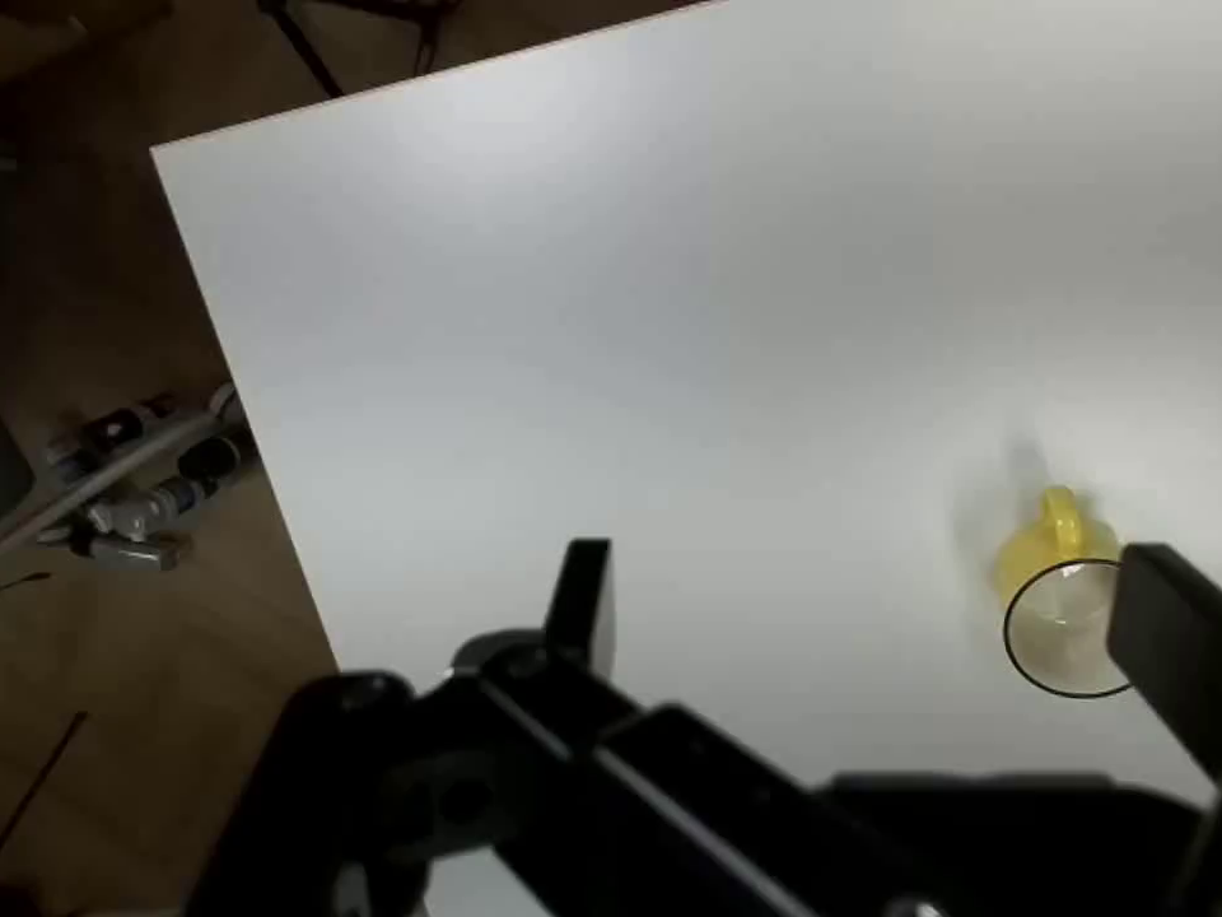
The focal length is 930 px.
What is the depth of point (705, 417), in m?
0.65
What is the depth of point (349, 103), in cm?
60.9
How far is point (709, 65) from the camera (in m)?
0.57
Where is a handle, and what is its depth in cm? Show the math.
Position in the image: (1064, 520)
Edge pixels: (1052, 488), (1076, 556)
Size in the image = √((1076 - 1052)² + (556 - 488)²) = 72 px
Real size ≈ 4.4 cm
Distance = focal length · real size / size in the image = 930 · 4.4 / 72 = 56.8 cm
